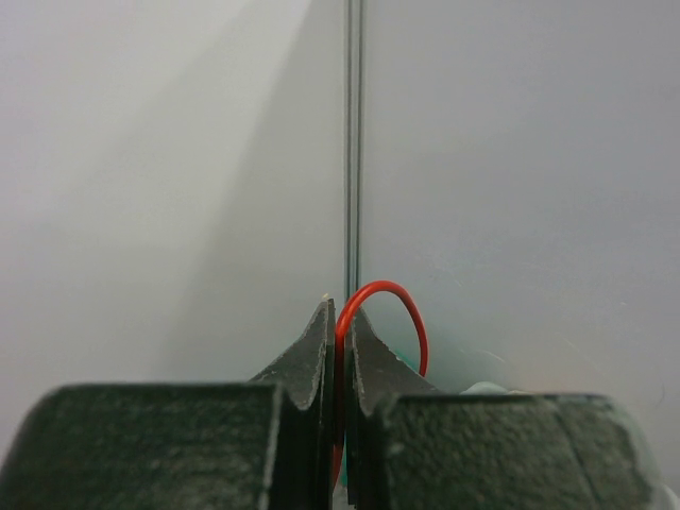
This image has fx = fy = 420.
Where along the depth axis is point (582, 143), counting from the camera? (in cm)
Looks like 57.4cm.
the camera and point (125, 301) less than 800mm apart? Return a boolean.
True
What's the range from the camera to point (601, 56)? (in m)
Roughly 0.528m.
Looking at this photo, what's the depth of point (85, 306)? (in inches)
I'd say 23.1in.
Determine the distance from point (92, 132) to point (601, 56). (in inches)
~25.9in
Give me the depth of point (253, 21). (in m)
0.630m from the camera.
